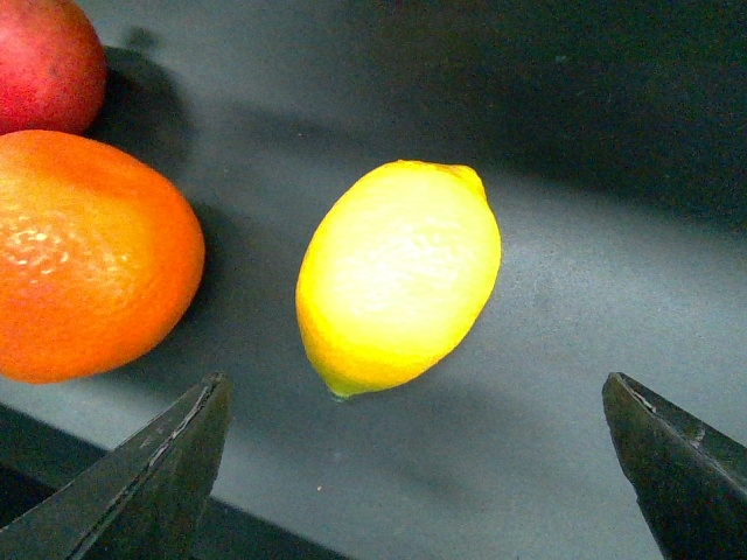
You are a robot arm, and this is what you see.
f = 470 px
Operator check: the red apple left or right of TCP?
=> left
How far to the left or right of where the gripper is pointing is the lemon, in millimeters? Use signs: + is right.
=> -1
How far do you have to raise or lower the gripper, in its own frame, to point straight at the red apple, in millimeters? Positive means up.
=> 54
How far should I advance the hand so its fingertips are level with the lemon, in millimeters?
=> 42
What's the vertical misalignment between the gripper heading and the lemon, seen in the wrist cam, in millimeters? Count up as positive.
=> 6
